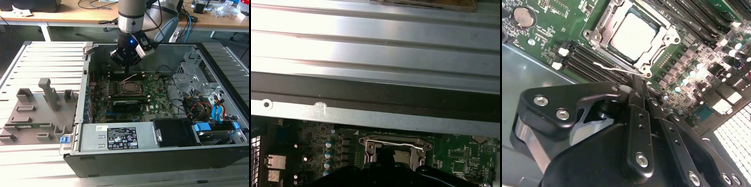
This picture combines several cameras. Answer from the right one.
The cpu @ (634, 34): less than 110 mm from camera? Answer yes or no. no
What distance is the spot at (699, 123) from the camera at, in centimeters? 24.5 cm
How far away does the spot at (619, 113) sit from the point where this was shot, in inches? 4.4 in
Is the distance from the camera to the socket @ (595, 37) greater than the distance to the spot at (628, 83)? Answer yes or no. yes
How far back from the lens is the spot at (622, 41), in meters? 0.184 m
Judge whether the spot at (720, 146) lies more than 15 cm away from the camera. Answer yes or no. yes
